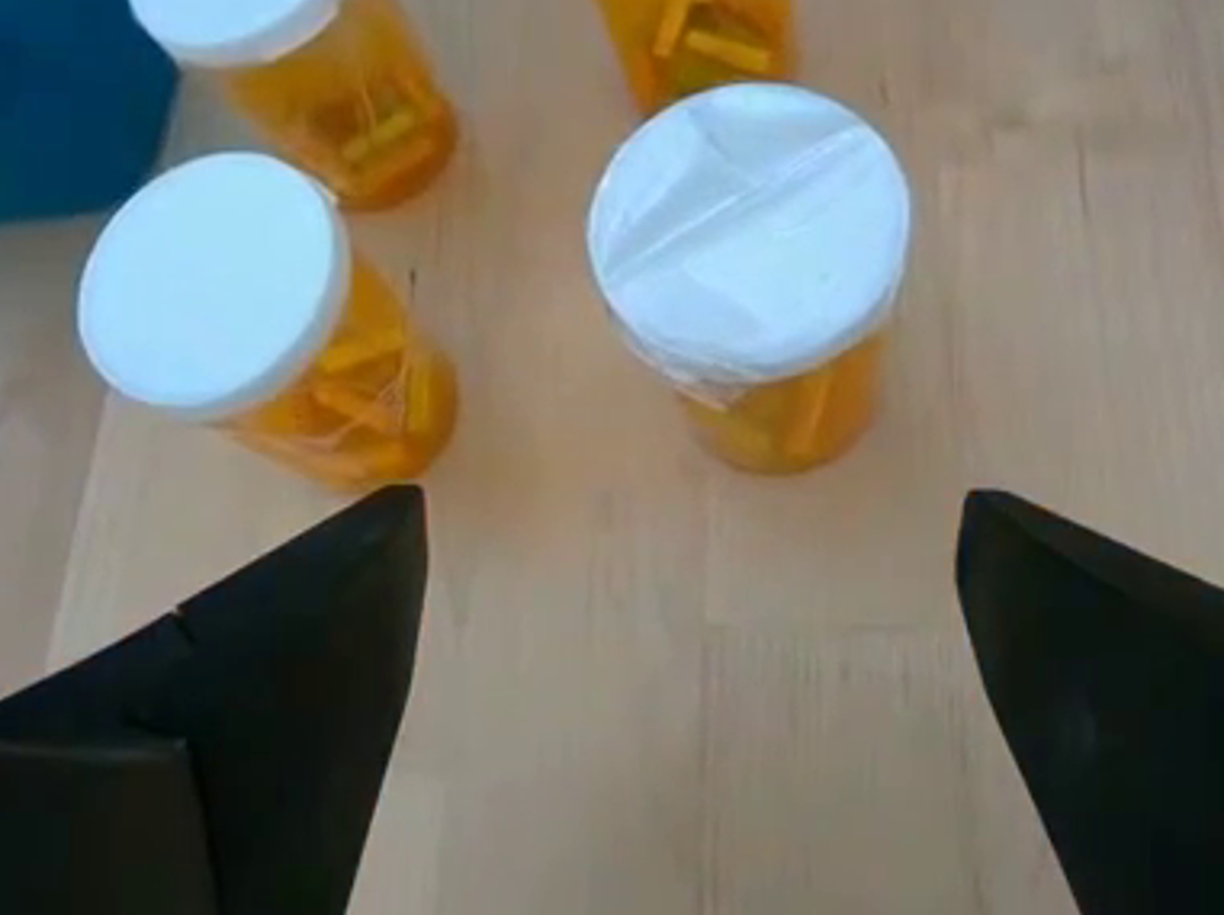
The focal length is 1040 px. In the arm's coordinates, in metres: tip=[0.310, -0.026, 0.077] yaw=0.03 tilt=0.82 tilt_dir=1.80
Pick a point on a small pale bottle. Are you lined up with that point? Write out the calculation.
Small pale bottle: pixel (753, 207)
Going straight down, the gripper lands at: (753, 687)
Gap right in the image ≈ 0.009 m
Gap up in the image ≈ 0.054 m
Image right, in the arm's axes = (cos(yaw), sin(yaw)) = (cos(0.03), sin(0.03)) = (1.000, 0.030)
Image up, in the arm's axes = (-sin(yaw), cos(yaw)) = (-0.030, 1.000)
Move = gap right · image right + gap up · image up = 0.009 · (1.000, 0.030) + 0.054 · (-0.030, 1.000) = (0.007, 0.054) m
Target = tip + move = (0.310, -0.026) + (0.007, 0.054) = (0.317, 0.028) m
Length of the move = √(0.007² + 0.054²) = 0.054 m
Lined up (within 0.02 m)? 0.054 ≥ 0.02, so no
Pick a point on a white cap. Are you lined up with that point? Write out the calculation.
White cap: pixel (216, 268)
Going straight down, the gripper lands at: (753, 687)
Gap right in the image ≈ -0.075 m
Gap up in the image ≈ 0.056 m
Image right, in the arm's axes = (cos(yaw), sin(yaw)) = (cos(0.03), sin(0.03)) = (1.000, 0.030)
Image up, in the arm's axes = (-sin(yaw), cos(yaw)) = (-0.030, 1.000)
Move = gap right · image right + gap up · image up = -0.075 · (1.000, 0.030) + 0.056 · (-0.030, 1.000) = (-0.077, 0.054) m
Target = tip + move = (0.310, -0.026) + (-0.077, 0.054) = (0.233, 0.028) m
Length of the move = √((-0.077)² + 0.054²) = 0.094 m
Lined up (within 0.02 m)? 0.094 ≥ 0.02, so no
